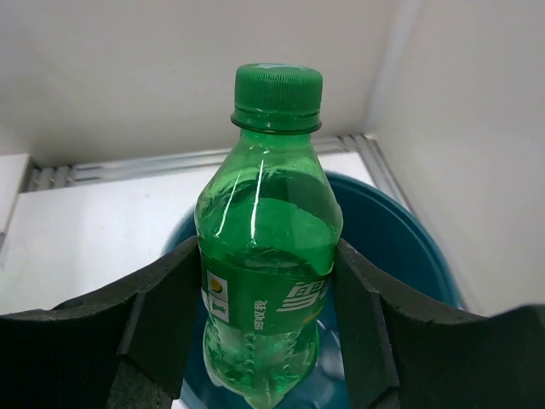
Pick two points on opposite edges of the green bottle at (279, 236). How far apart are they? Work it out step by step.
True size ≈ 5.3 cm
Edge pixels: (197, 236), (339, 236)
Size in pixels = 339 - 197 = 142 px
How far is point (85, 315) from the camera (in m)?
0.063
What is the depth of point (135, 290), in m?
0.085
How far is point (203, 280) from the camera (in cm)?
13.6
